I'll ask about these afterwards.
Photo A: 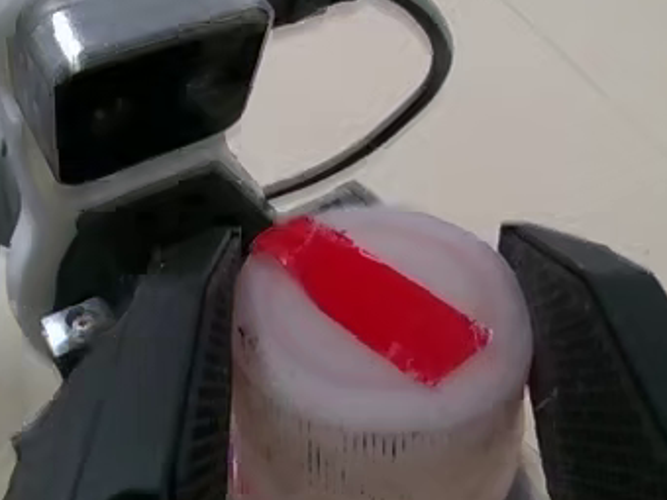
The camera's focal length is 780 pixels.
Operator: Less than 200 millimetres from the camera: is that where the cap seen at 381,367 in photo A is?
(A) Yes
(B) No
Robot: (A)
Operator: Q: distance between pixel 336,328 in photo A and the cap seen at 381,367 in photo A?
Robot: 7 millimetres
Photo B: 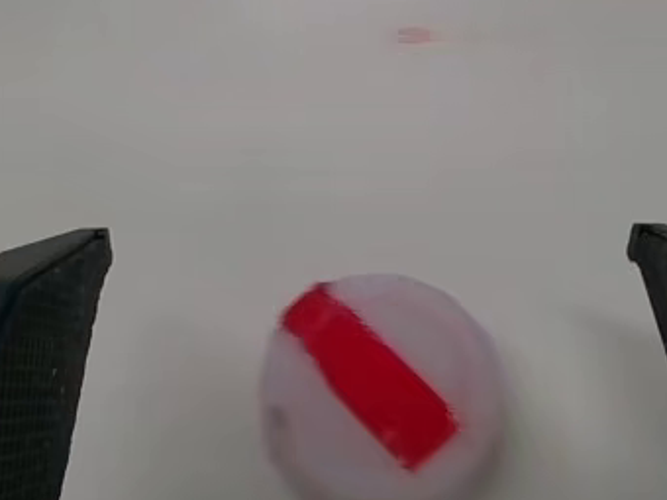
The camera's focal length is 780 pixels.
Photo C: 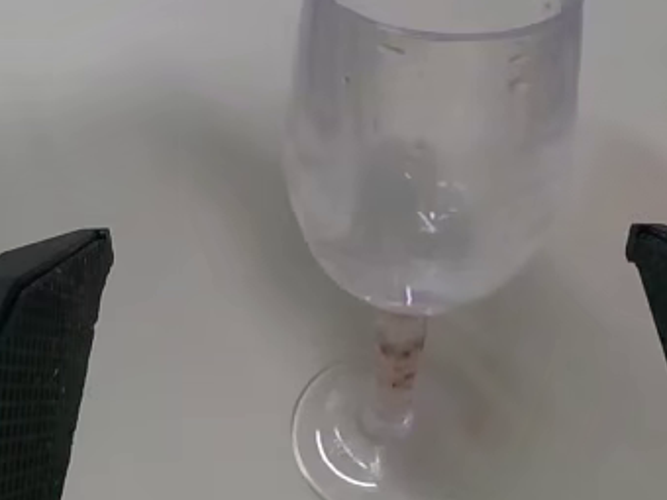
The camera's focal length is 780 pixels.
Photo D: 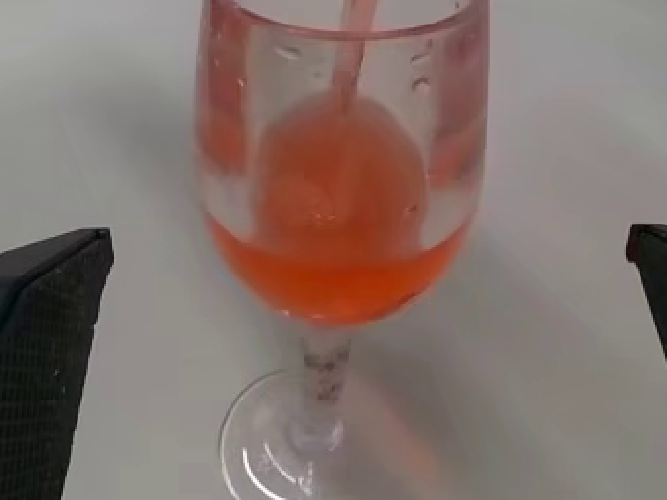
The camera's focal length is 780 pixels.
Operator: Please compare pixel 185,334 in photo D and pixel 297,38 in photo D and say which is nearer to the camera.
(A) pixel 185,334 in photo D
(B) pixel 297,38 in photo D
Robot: (B)
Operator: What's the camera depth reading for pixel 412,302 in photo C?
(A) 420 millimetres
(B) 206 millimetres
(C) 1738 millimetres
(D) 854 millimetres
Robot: (B)
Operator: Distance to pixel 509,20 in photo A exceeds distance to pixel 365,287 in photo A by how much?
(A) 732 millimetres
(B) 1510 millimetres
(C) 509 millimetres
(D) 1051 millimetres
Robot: (C)
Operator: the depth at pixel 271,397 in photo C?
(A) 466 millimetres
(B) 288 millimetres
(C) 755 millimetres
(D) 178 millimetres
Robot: (B)
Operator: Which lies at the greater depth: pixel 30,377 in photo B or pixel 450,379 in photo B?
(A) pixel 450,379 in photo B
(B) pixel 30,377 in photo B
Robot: (A)
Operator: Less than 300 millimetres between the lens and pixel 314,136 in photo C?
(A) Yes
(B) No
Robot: (A)
